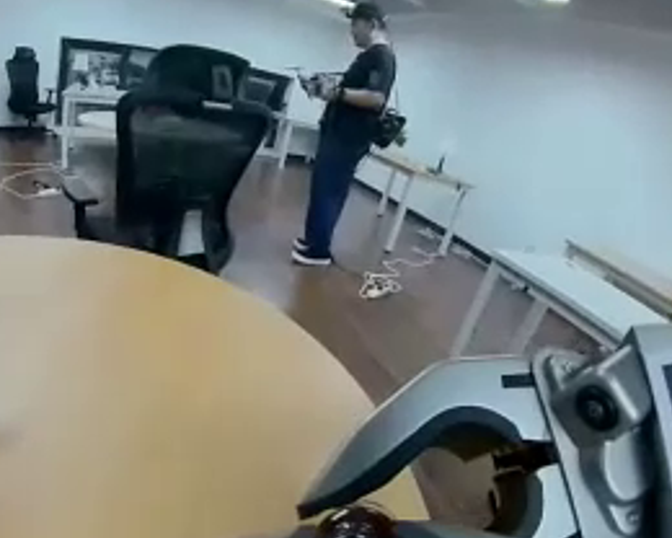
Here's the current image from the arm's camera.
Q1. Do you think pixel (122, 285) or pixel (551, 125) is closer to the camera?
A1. Pixel (122, 285)

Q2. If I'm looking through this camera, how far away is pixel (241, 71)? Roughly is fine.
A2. 44 inches

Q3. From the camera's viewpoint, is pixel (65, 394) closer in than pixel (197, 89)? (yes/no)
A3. Yes

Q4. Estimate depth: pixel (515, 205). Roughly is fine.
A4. 146 inches

